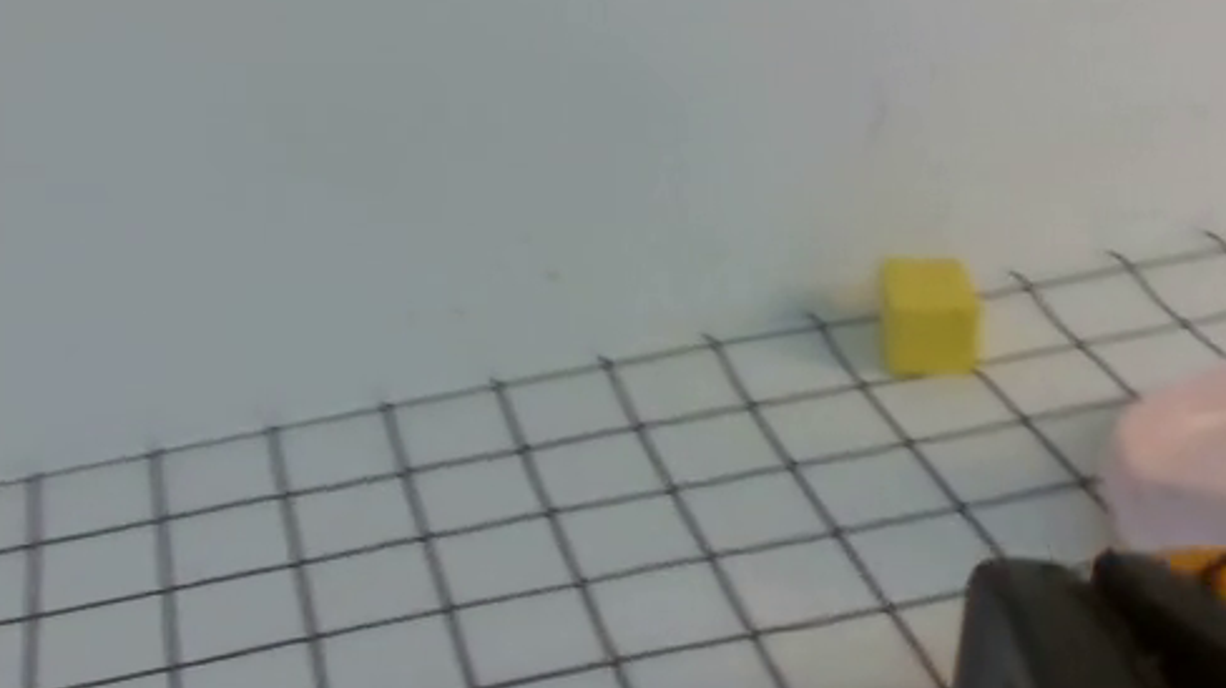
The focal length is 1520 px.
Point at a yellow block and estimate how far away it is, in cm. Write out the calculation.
Location: (925, 295)
Opposite edges: (929, 259), (929, 372)
Size in pixels = 372 - 259 = 113 px
True size: about 5.0 cm
Depth = focal length * true size / size in pixels = 1520 * 5.0 / 113 = 67.3 cm
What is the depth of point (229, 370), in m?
0.65
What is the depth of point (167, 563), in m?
0.58
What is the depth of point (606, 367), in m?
0.68
